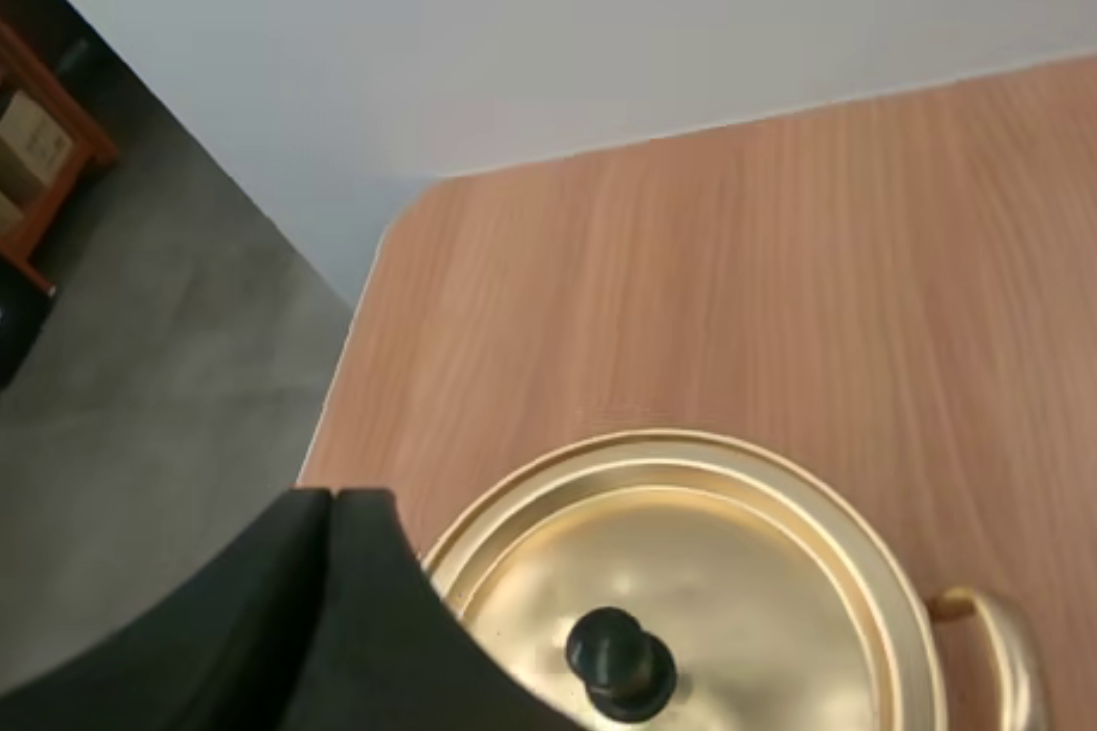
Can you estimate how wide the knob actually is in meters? 0.035
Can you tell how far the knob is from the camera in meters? 0.254
